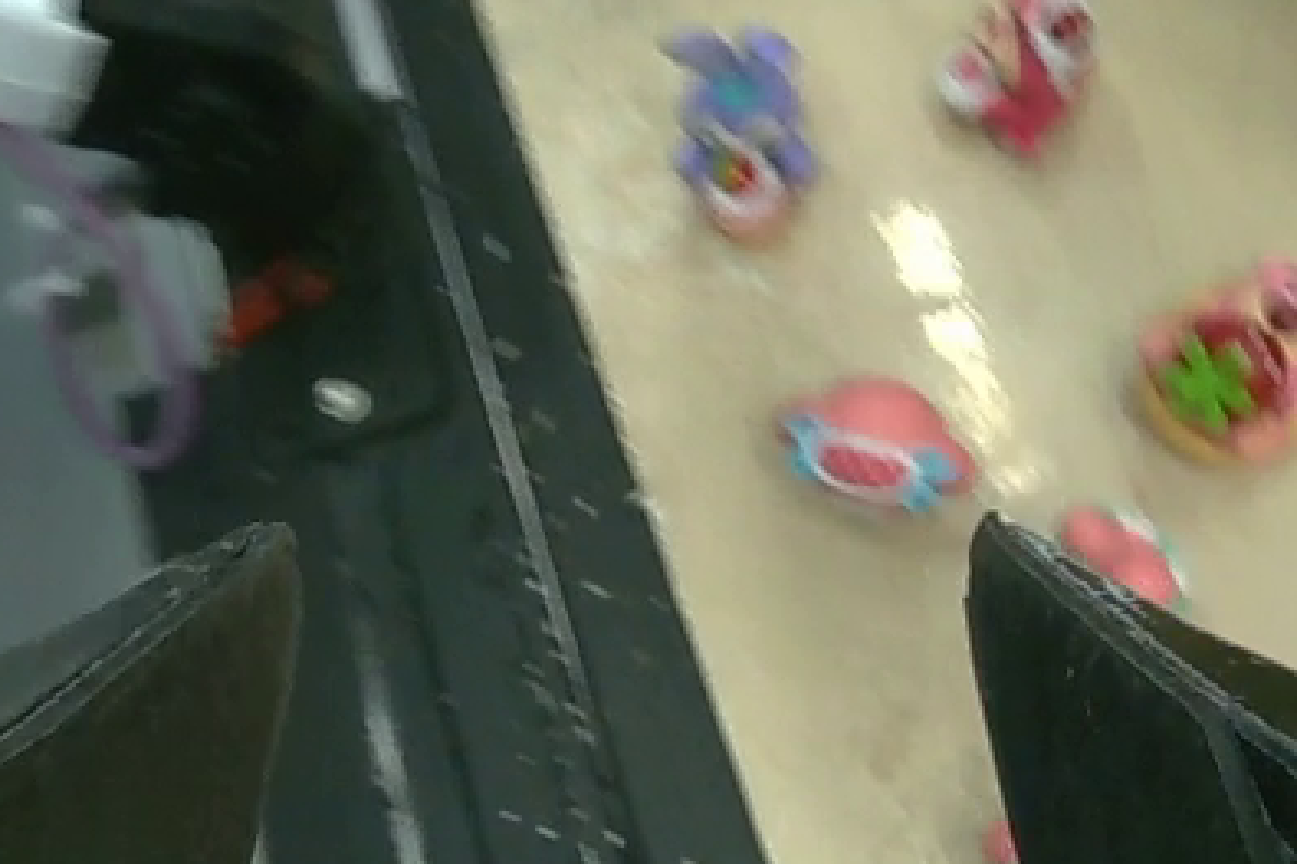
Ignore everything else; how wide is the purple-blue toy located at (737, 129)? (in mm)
roughly 38 millimetres

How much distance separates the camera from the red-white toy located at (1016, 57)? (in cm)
roughly 39.7 centimetres

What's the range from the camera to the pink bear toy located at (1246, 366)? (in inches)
roughly 13.7 inches

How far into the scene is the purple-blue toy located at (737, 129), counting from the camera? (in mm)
roughly 407 millimetres

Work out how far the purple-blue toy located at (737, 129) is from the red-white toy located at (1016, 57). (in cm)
roughly 8.8 centimetres

